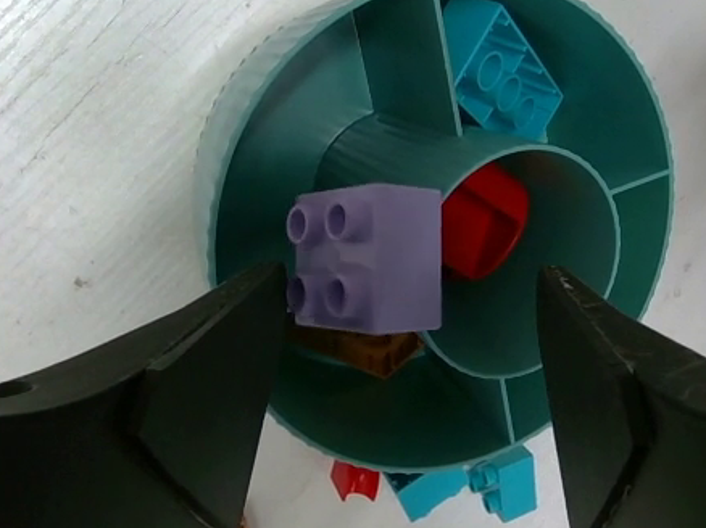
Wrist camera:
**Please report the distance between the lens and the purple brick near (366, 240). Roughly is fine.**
Around 5 inches

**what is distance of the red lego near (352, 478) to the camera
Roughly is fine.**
Around 11 inches

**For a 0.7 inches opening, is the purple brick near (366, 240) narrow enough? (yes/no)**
No

